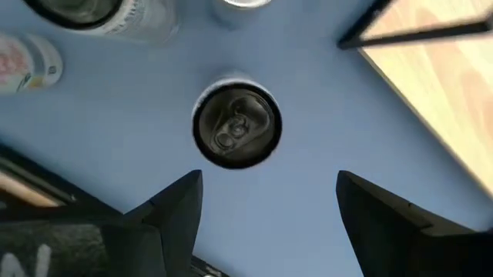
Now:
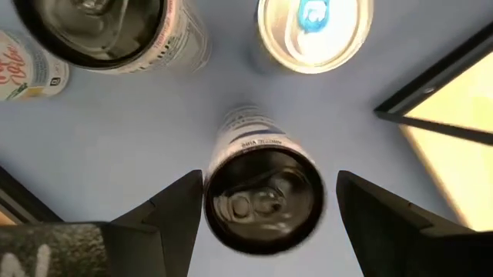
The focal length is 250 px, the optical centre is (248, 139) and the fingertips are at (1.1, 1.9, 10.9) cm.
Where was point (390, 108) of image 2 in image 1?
[352, 37]
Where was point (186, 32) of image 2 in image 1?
out of view
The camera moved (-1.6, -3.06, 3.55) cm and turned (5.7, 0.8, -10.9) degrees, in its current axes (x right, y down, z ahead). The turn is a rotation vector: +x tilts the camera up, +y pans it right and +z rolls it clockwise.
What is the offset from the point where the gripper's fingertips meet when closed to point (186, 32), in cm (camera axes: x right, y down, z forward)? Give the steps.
In image 1: out of view, so can't triangulate
Depth by eye ≈ 12.4 cm
Right of the camera = (x − centre x) × depth ÷ focal length = (186 − 248) × 12.4 ÷ 250 = -3.1 cm
Down from the camera = (y − centre y) × depth ÷ focal length = (32 − 139) × 12.4 ÷ 250 = -5.3 cm
Offset = (right, down, depth) − fingertips = (-3.1, -5.3, 12.4) − (1.1, 1.9, 10.9) = (-4.2, -7.2, 1.5) cm
Would the fingertips close on that exact spot? no
